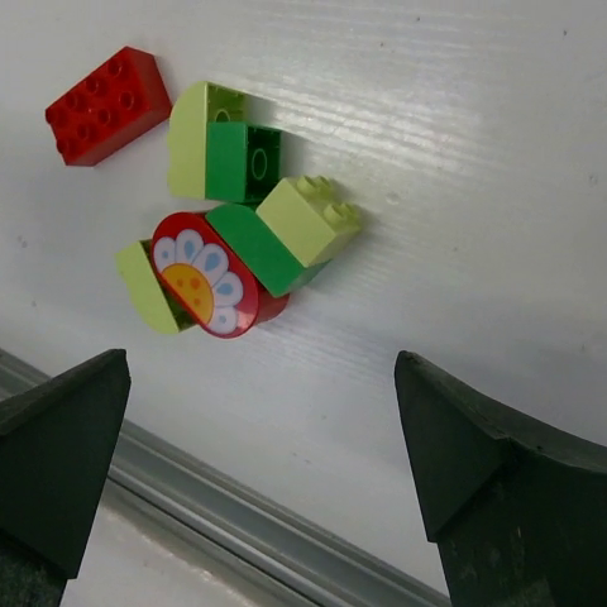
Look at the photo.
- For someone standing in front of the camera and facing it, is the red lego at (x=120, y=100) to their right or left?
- Right.
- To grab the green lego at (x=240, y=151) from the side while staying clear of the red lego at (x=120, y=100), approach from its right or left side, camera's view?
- Right.
